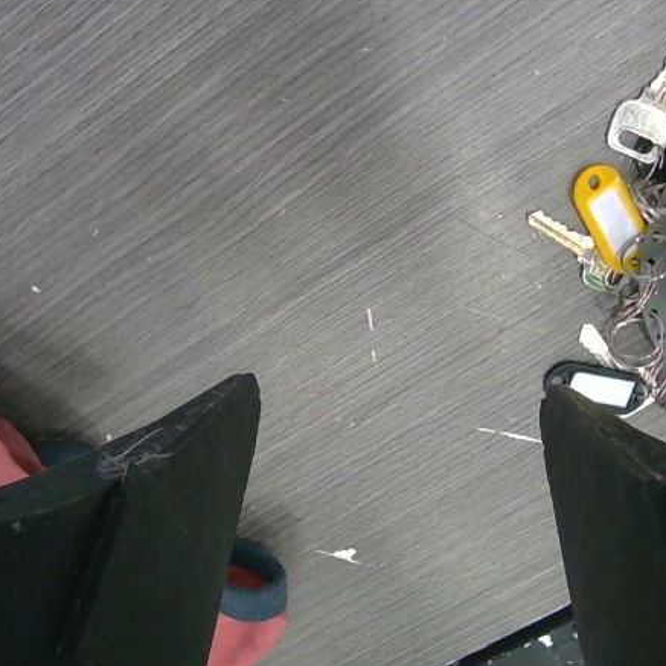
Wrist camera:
- If the plain silver key at <645, 119> were shoved to the right across the picture, would it head toward the middle or the edge?
1: the edge 2: the middle
- 1
- Which vertical line of a 3x3 composition grid lies farther from the plain silver key at <645, 119>: right or left?
1: right 2: left
- 2
